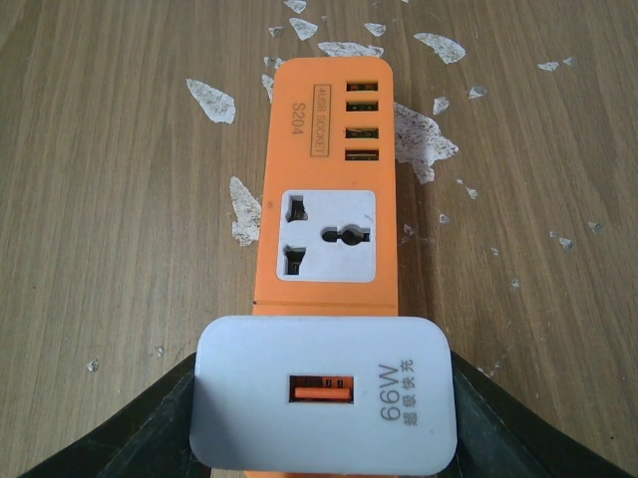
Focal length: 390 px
(1) Would a student be correct in claiming the camera is closer to the socket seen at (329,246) than to the plug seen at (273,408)?
Solution: no
(2) Assuming they are the same real size, which would fill more of this camera's frame, the plug or the socket?
Solution: the plug
